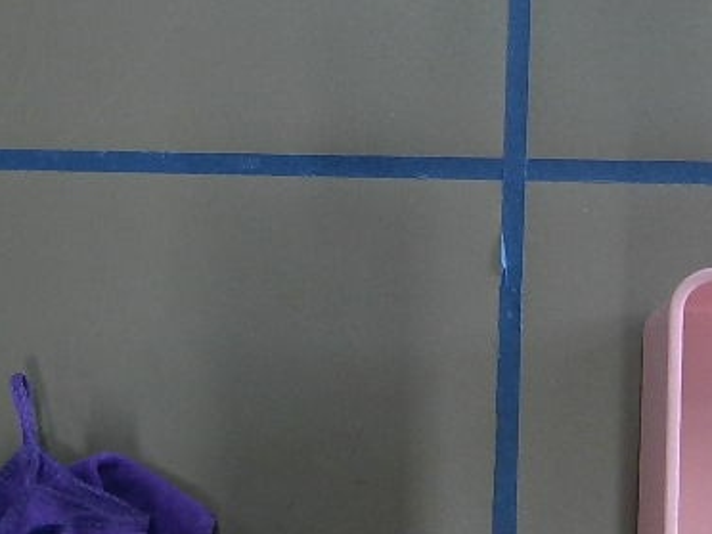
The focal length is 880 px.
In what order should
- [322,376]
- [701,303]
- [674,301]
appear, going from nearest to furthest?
[674,301] → [701,303] → [322,376]

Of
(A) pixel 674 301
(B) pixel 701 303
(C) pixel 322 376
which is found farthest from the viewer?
(C) pixel 322 376

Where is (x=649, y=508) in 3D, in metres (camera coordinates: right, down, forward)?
(0.106, 0.087, 0.320)

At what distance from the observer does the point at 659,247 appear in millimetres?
378

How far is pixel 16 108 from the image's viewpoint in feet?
1.393

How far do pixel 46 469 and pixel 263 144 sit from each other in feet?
0.567

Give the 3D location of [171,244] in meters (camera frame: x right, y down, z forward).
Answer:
(-0.084, -0.011, 0.410)

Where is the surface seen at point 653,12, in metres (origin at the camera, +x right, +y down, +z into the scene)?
(0.132, -0.113, 0.384)

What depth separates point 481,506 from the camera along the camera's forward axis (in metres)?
0.383

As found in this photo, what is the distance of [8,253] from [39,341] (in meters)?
0.044

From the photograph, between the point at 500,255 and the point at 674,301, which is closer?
the point at 674,301

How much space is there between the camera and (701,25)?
38.0 centimetres

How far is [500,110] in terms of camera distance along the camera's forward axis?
1.284 feet

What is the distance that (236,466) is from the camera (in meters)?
0.401

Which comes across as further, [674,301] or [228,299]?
[228,299]

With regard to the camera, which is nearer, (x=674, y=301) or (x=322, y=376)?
(x=674, y=301)

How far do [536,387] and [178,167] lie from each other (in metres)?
0.190

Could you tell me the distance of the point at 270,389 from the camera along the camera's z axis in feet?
1.312

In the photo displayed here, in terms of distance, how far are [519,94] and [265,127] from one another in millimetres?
117

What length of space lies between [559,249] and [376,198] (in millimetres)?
85

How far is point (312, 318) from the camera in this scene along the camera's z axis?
0.399 m

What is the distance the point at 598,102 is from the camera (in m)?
0.385

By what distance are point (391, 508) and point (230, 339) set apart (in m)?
0.103
